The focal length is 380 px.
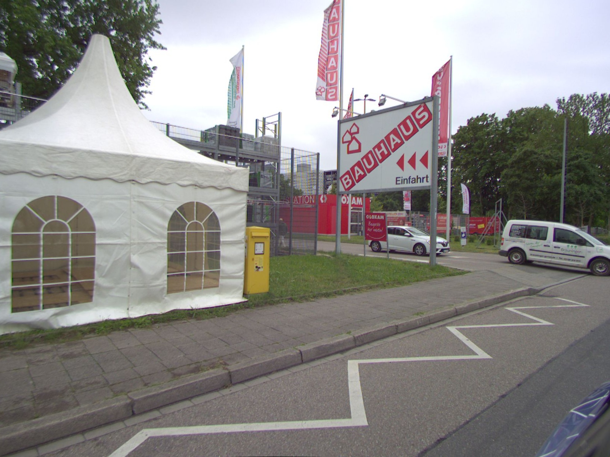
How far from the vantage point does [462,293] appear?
28.9 ft

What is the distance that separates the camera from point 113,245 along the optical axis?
5.24 metres

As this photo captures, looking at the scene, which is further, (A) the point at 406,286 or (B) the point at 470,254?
(B) the point at 470,254

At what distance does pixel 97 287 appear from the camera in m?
5.13

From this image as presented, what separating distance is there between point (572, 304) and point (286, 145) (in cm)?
961

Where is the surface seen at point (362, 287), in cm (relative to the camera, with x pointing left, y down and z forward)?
(-131, 130, 885)

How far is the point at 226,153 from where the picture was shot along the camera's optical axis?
1274cm

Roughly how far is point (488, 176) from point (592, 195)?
1276 inches

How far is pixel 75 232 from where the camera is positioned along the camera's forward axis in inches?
192

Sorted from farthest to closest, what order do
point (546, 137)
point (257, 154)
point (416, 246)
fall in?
1. point (546, 137)
2. point (416, 246)
3. point (257, 154)

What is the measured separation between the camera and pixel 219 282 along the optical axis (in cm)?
653

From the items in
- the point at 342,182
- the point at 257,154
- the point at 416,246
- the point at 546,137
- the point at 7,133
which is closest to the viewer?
the point at 7,133

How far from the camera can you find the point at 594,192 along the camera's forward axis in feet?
148

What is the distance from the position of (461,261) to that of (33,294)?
14.9 meters

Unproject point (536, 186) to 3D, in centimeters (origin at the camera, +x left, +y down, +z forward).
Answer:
(-2749, -482, 4706)

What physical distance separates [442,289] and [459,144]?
250 ft

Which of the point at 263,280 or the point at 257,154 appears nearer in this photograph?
the point at 263,280

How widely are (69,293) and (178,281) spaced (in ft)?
6.47

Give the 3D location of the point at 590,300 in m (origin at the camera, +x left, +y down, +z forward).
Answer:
(-6.32, 1.54, 8.90)

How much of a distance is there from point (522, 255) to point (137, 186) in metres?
15.6

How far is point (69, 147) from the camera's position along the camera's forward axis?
4.83 m

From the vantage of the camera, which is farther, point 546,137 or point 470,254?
point 546,137

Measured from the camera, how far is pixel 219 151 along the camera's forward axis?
12633 millimetres
